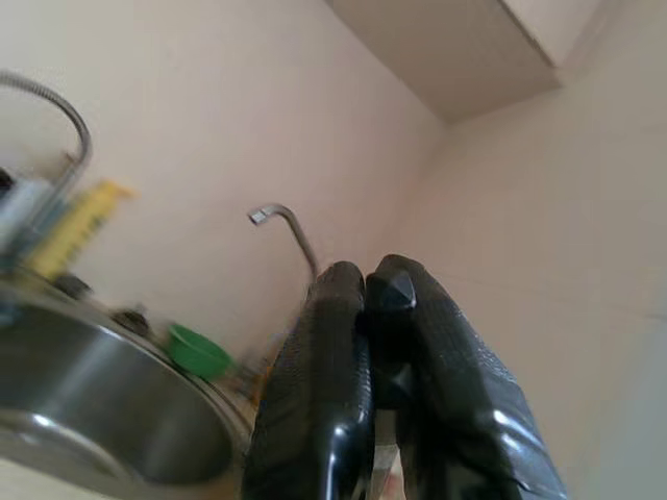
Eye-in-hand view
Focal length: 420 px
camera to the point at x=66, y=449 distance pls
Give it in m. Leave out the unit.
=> 0.553
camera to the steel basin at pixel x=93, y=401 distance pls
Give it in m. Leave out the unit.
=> 0.594
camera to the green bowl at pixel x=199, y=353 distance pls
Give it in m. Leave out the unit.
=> 0.727
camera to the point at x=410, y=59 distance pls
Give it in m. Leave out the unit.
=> 0.924
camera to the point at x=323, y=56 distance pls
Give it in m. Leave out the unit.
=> 0.930
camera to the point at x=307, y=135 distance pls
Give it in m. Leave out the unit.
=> 0.920
